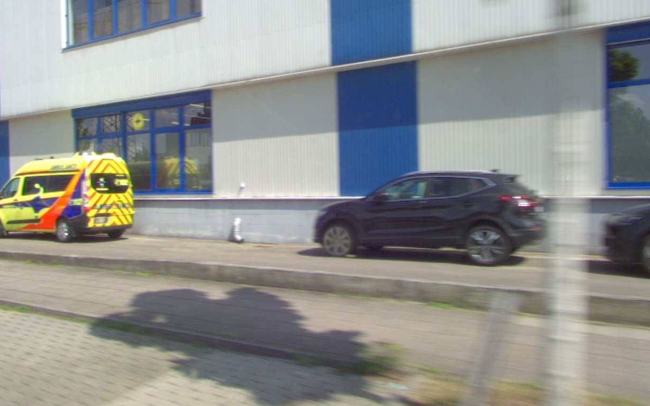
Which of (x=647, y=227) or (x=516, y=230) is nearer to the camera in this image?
(x=647, y=227)

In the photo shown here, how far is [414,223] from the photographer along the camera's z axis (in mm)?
9597

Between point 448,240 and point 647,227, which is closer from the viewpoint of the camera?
point 647,227

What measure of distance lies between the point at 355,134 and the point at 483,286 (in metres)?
6.02

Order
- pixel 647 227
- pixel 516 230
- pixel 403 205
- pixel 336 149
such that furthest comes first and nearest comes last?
pixel 336 149 > pixel 403 205 > pixel 516 230 > pixel 647 227

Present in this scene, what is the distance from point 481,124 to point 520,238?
321cm

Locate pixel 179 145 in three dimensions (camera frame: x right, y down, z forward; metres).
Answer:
(-4.32, -1.65, 15.12)

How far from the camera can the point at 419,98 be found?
1183cm

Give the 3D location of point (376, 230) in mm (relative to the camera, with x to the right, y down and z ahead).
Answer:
(936, 489, 9942)

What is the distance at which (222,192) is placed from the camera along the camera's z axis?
14.4 metres

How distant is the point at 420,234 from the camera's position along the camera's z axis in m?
9.57

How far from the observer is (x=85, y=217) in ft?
44.6

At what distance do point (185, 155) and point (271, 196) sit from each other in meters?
3.27

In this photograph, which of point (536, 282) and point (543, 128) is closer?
point (536, 282)

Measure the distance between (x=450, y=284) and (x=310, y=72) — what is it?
22.8 ft

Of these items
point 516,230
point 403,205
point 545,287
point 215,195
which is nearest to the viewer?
point 545,287

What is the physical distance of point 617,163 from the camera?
10363 millimetres

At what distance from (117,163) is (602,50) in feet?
39.8

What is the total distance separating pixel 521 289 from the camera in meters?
7.17

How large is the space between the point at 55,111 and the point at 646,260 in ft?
56.0

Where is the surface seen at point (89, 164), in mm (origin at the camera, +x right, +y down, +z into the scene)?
(-6483, -1023, 13792)

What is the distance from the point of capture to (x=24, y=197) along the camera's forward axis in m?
14.6

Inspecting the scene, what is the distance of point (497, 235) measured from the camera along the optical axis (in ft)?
29.6
